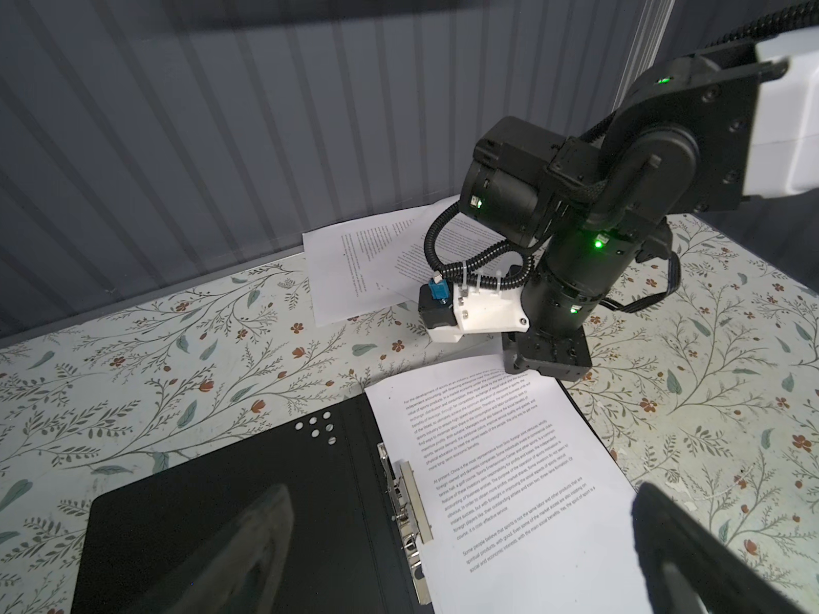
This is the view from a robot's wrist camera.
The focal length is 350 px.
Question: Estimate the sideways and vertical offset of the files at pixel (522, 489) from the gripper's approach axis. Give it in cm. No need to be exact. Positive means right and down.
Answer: 6, 22

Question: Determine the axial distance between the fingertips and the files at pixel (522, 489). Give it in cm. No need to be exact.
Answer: 17

